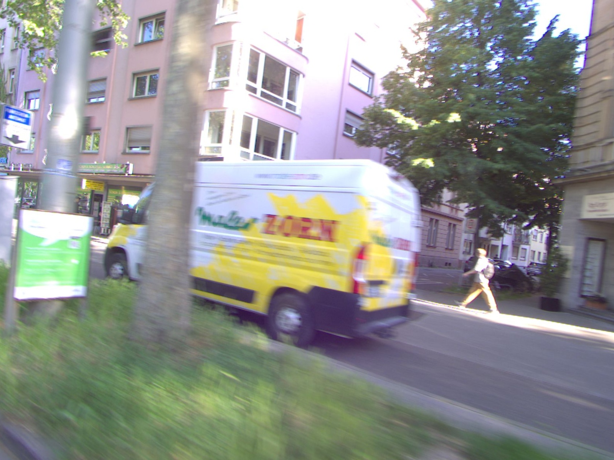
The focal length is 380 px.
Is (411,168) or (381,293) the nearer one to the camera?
(381,293)

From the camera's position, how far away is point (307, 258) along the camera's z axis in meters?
4.80

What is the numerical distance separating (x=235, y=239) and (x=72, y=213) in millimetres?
2049

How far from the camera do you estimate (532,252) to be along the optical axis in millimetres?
51276

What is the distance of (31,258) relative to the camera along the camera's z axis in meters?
3.87

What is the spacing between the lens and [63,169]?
4.03 metres

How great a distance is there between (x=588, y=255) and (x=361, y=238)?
11317 mm

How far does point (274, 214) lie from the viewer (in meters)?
5.20

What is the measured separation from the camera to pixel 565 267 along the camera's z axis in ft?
39.4

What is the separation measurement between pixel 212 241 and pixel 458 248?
32393mm

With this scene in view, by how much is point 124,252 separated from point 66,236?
121 inches

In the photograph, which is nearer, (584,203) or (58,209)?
(58,209)

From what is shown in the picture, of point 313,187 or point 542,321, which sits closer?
point 313,187

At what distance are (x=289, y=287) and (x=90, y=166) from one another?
68.9 feet

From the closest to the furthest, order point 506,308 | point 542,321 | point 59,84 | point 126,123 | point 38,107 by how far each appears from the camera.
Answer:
point 59,84 < point 542,321 < point 506,308 < point 126,123 < point 38,107

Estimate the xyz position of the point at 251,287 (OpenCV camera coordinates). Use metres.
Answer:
(-0.77, 0.77, 5.25)

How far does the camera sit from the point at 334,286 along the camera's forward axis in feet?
14.8

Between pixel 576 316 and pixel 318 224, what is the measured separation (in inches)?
429

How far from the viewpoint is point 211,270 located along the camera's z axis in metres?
5.73

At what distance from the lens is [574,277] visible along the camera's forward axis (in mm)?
11910

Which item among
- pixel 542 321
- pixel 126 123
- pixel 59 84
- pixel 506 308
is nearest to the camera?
pixel 59 84

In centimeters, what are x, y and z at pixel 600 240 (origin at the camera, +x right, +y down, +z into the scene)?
(934, 32, 1181)

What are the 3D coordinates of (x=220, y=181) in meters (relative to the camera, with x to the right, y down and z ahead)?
(-1.34, -0.73, 5.94)
